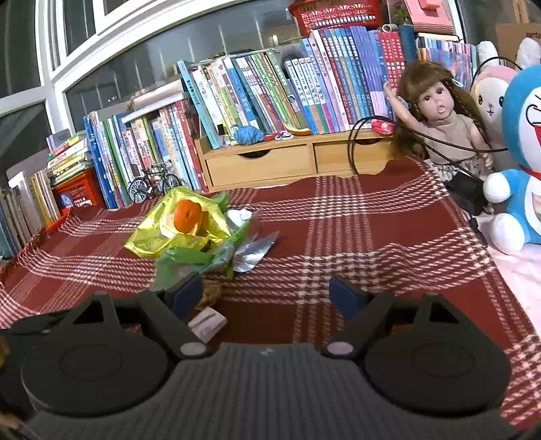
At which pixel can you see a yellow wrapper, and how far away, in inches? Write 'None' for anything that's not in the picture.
176,230, 12.3 inches
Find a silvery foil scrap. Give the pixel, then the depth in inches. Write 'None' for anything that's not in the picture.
254,252, 11.8 inches
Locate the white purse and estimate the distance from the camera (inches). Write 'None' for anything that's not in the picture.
None
